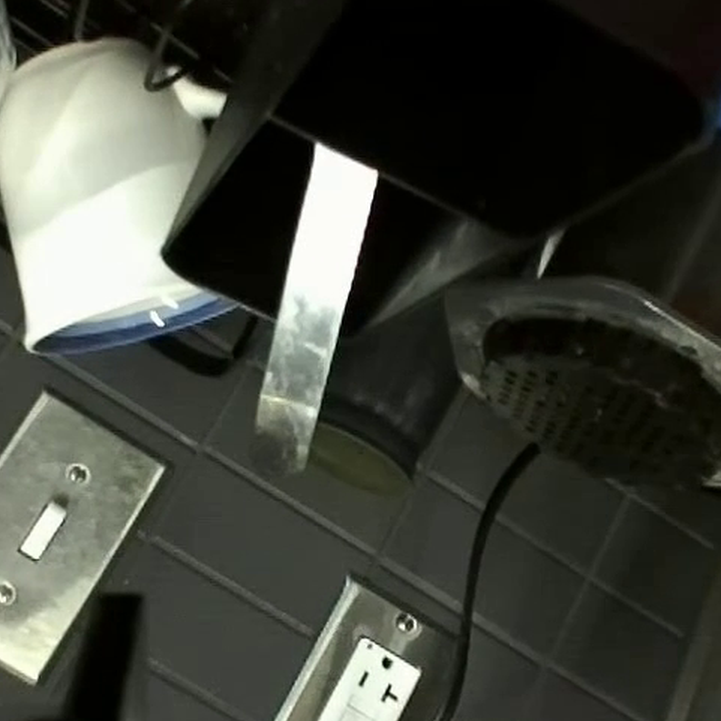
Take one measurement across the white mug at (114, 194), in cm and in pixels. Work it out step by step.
Physical size ≈ 12.0 cm
Opposite edges: (96, 40), (133, 343)
Apparent size = √((133 - 96)² + (343 - 40)²) = 305 px
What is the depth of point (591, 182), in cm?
18.0
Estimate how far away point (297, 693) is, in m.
0.50
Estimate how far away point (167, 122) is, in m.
0.38
